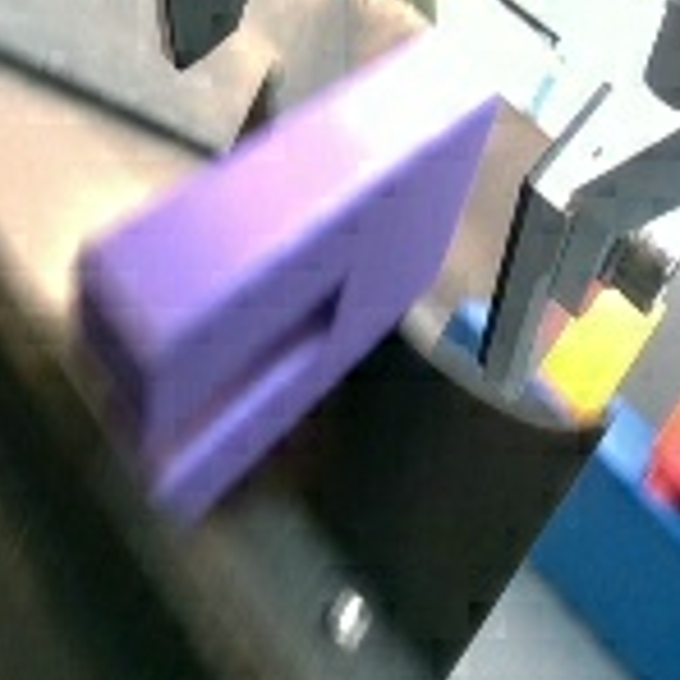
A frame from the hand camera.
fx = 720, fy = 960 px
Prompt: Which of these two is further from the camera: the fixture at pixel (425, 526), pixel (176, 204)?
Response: fixture at pixel (425, 526)

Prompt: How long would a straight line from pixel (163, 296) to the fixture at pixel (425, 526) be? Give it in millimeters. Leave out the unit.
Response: 103

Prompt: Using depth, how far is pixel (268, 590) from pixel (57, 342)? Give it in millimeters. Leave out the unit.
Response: 74

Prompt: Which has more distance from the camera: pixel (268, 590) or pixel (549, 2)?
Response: pixel (549, 2)

